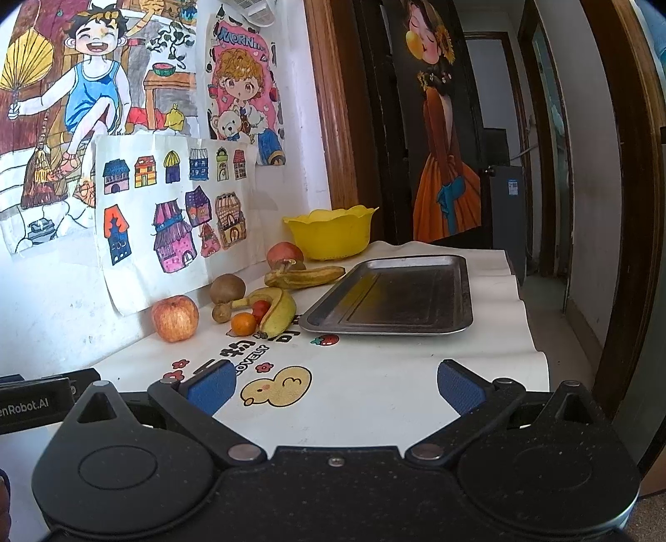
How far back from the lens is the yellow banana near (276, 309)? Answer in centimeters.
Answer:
around 38.2 cm
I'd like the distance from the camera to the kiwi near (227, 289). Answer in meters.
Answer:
around 0.481 m
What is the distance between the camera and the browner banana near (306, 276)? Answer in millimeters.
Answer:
around 521 mm
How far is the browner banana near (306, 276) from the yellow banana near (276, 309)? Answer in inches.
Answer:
around 5.9 in
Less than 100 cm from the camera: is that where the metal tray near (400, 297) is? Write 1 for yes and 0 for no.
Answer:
1
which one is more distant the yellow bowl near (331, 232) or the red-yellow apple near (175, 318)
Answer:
the yellow bowl
